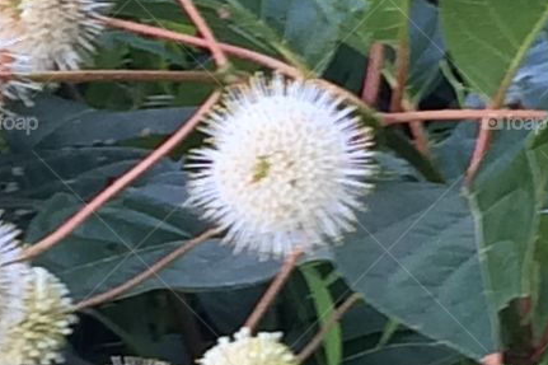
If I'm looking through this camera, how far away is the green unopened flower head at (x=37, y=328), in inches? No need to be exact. 14
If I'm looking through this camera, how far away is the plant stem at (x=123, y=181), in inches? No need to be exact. 14
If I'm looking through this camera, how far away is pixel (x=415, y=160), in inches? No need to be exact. 14
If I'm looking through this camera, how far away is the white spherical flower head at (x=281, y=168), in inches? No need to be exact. 13
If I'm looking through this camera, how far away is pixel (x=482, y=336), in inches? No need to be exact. 12
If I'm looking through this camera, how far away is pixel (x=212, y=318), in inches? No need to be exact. 20
